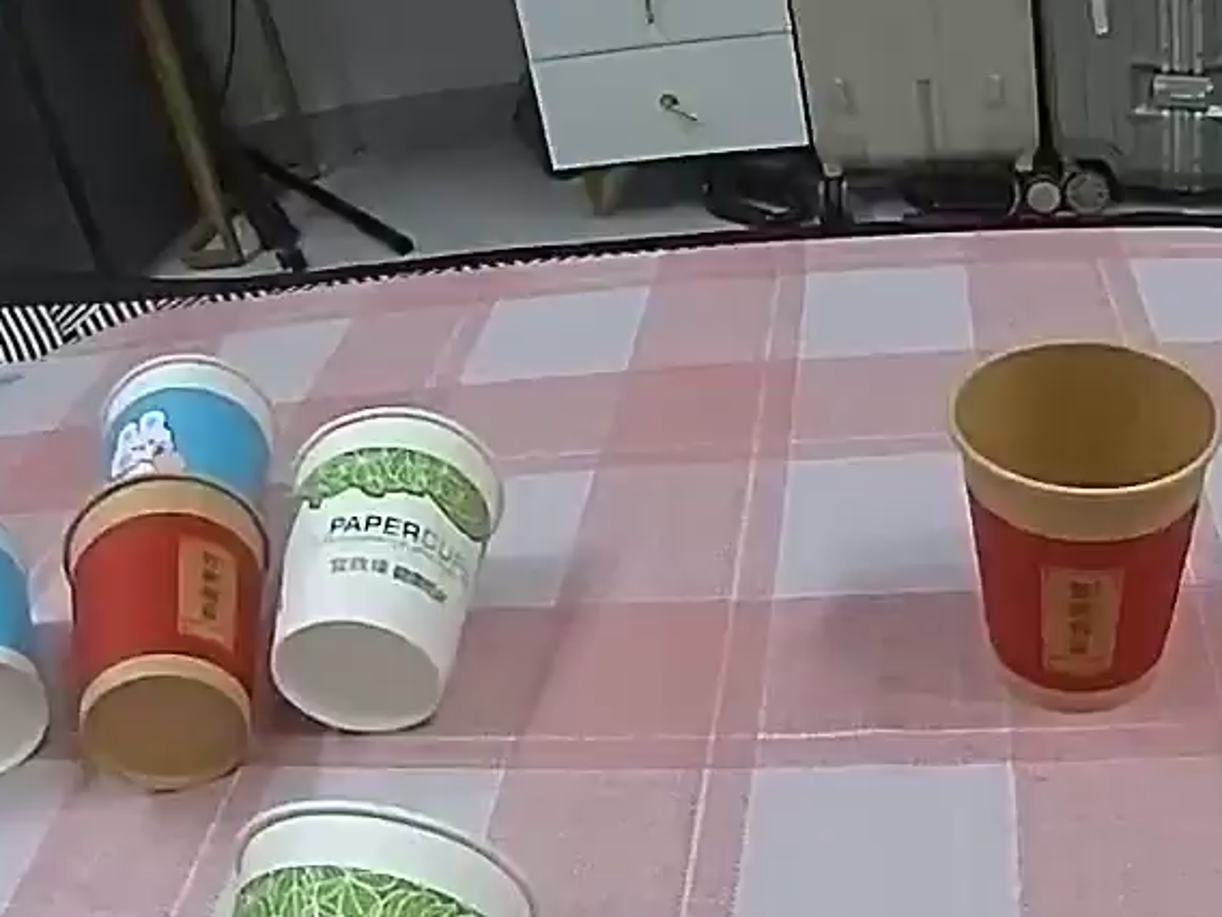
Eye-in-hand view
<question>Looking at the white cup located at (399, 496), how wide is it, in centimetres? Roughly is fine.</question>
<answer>6</answer>
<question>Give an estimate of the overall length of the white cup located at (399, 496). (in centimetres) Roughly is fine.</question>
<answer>11</answer>
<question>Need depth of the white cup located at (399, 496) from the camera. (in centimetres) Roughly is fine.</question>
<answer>41</answer>
